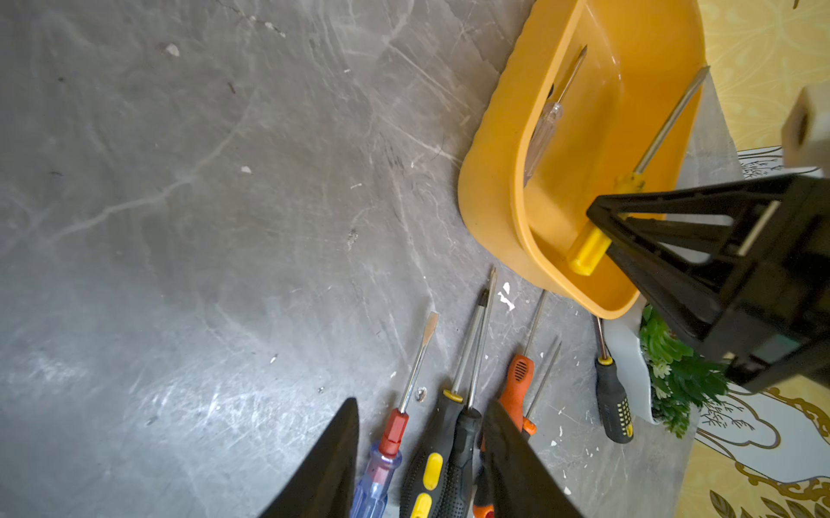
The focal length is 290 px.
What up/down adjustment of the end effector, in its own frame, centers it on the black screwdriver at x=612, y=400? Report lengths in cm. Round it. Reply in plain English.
In the gripper's frame, the vertical correction needed to align with the black screwdriver at x=612, y=400 is 19 cm down.
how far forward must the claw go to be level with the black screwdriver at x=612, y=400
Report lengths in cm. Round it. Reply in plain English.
Only counting the approach direction, the black screwdriver at x=612, y=400 is forward of the fingertip plane by 15 cm.
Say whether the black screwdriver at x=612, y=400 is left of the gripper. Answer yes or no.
No
